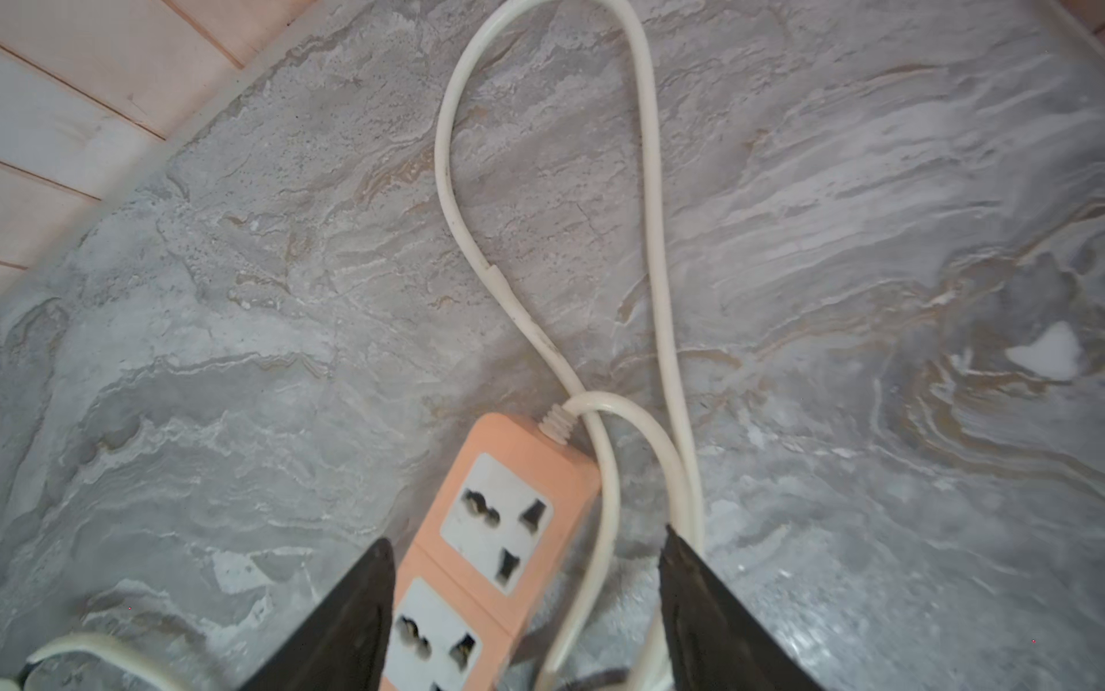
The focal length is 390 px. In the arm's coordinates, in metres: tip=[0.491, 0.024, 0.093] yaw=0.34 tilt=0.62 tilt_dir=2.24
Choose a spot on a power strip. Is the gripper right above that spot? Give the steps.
Power strip: pixel (509, 442)
Spot straight below the gripper: (559, 509)
Error right in the image ≈ -0.019 m
Error up in the image ≈ 0.021 m
Image right, in the arm's axes = (cos(yaw), sin(yaw)) = (cos(0.34), sin(0.34)) = (0.943, 0.333)
Image up, in the arm's axes = (-sin(yaw), cos(yaw)) = (-0.333, 0.943)
Move = error right × image right + error up × image up = -0.019 × (0.943, 0.333) + 0.021 × (-0.333, 0.943) = (-0.025, 0.013) m
Goal = tip + move = (0.491, 0.024) + (-0.025, 0.013) = (0.466, 0.037) m
Distance to move = √((-0.025)² + 0.013²) = 0.028 m
Lined up (within 0.02 m)? 0.028 ≥ 0.02, so no
